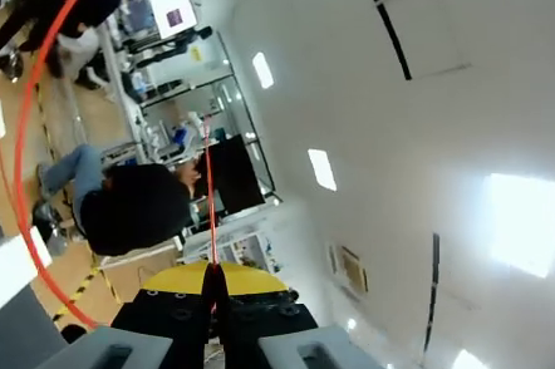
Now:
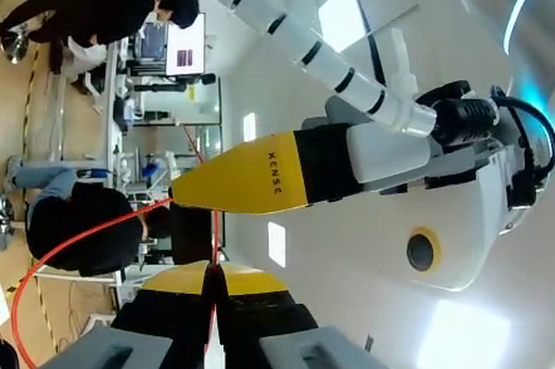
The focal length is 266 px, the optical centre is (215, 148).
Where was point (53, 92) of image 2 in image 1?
[61, 94]
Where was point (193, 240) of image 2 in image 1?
[241, 189]
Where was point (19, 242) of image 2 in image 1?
[74, 241]
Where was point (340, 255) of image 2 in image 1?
[384, 160]
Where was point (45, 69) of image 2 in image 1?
[47, 76]
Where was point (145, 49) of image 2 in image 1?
[134, 24]
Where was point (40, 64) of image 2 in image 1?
[41, 74]
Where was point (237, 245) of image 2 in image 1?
[287, 184]
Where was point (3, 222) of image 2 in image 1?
[53, 227]
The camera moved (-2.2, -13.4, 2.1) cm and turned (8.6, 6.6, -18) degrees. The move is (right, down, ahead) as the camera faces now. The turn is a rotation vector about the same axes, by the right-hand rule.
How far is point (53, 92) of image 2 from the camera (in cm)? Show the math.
Match in image 1: (61, 94)
Lens distortion: too large to triangulate
Depth ≈ 214.4 cm
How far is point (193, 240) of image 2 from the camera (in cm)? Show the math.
Match in image 1: (241, 189)
Lens distortion: small
Corrected for the turn = (241, 189) rotated by (-8.6, -6.6, 18) degrees = (190, 232)
Parallax in y = 232 - 240 = -8 px, too small to triangulate
Depth ≈ 207.9 cm
